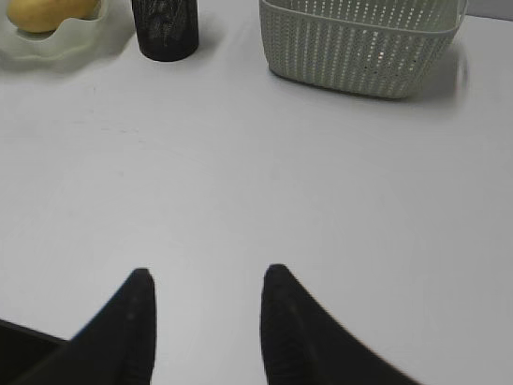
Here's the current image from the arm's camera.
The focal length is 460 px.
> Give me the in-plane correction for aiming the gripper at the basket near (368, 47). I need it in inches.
6.3 inches right; 1.1 inches up
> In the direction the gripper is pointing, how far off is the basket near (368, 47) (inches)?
14.6 inches
